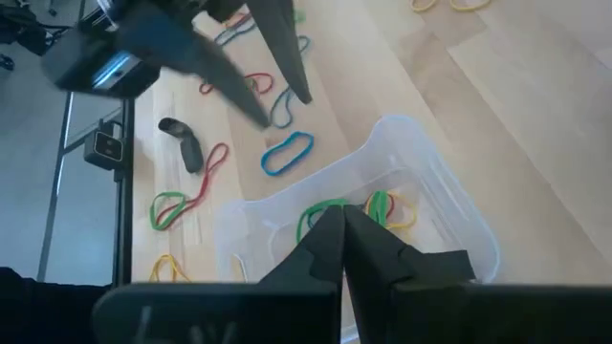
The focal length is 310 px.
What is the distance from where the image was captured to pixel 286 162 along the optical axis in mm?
370

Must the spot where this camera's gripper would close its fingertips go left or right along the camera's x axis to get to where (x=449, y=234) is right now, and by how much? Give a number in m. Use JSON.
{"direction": "right", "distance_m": 0.117}

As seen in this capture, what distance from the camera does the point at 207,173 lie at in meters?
0.416

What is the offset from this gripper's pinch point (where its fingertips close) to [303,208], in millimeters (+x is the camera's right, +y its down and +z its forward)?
(-11, 24, 221)

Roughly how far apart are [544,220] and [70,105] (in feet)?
10.422

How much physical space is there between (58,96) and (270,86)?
312.1cm

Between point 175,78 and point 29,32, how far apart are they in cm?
48.2

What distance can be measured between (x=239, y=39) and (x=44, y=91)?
3331 millimetres

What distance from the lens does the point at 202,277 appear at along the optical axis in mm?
358

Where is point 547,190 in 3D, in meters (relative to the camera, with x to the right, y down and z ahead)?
(0.201, 0.018, 0.252)

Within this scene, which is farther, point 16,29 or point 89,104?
point 89,104

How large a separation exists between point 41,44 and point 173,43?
85.7 cm

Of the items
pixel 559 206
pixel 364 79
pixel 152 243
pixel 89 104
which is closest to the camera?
pixel 559 206

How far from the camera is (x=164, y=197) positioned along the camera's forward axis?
0.432 m

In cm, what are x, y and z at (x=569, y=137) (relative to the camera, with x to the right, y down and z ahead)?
(22.6, -2.7, 26.0)

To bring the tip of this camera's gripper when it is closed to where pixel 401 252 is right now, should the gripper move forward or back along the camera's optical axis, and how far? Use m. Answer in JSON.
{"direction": "back", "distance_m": 0.040}

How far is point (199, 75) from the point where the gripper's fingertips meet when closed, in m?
0.103

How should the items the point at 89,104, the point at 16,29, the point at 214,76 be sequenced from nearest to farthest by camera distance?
the point at 214,76 < the point at 16,29 < the point at 89,104

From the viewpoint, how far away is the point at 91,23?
156 millimetres

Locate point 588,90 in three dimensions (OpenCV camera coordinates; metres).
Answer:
(0.249, -0.068, 0.268)

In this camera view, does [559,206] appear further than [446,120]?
No

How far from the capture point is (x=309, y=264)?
64 mm

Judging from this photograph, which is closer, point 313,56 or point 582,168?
point 582,168

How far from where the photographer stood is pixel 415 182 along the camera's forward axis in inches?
11.73

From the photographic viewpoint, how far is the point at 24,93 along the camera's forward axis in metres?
3.002

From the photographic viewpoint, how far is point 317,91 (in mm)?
392

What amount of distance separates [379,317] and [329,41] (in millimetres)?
406
